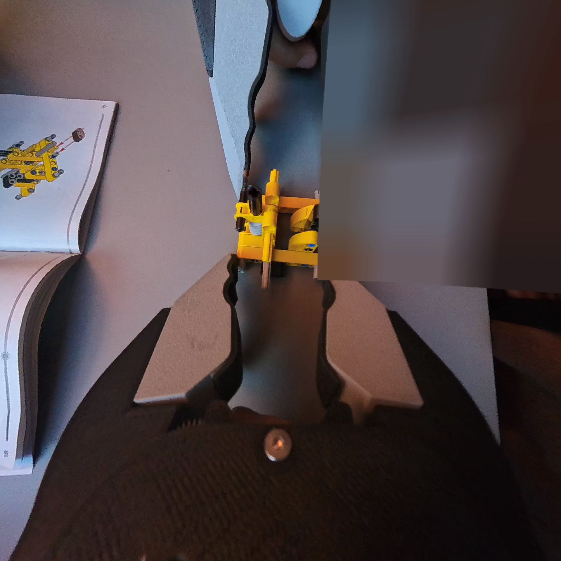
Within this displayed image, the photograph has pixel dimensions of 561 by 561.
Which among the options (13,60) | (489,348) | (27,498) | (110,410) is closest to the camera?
(110,410)

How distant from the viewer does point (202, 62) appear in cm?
19.1

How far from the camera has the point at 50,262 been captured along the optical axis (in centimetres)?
13.1

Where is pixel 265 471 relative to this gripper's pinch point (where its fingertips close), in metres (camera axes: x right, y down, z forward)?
(-0.003, 0.052, -0.106)

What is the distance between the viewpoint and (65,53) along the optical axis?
0.604 feet

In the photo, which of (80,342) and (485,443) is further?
(80,342)

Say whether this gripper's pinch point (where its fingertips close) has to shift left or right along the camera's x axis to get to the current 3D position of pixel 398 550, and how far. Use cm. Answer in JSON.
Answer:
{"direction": "right", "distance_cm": 1.9}

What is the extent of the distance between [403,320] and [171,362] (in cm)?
8.1

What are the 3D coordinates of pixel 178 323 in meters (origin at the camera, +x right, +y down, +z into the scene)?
(-0.037, 0.016, 0.085)

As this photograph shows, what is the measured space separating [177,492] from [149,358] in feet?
0.130

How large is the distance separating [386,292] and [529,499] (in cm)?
13.1

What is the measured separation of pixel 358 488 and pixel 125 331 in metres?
0.143

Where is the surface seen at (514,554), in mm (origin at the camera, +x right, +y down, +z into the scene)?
(39, 46, 40)

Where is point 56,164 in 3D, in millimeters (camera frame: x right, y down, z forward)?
(-151, -78, 159)

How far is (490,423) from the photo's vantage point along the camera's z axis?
138 millimetres

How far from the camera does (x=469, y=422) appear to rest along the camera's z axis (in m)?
0.057

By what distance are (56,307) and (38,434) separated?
2.62 inches

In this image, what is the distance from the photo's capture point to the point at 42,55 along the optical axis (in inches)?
7.17

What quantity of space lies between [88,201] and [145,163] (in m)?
0.045

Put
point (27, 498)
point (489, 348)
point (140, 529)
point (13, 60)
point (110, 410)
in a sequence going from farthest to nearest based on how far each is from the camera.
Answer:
1. point (13, 60)
2. point (489, 348)
3. point (27, 498)
4. point (110, 410)
5. point (140, 529)

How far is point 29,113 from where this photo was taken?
6.61 inches

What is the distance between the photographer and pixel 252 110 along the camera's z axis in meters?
0.129

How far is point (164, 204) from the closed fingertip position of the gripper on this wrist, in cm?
8.6

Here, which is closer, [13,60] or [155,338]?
[155,338]

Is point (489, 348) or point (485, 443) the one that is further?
point (489, 348)

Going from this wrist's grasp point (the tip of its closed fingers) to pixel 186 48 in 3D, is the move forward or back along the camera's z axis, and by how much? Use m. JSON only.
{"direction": "forward", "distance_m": 0.042}

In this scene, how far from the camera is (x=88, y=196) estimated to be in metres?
0.152
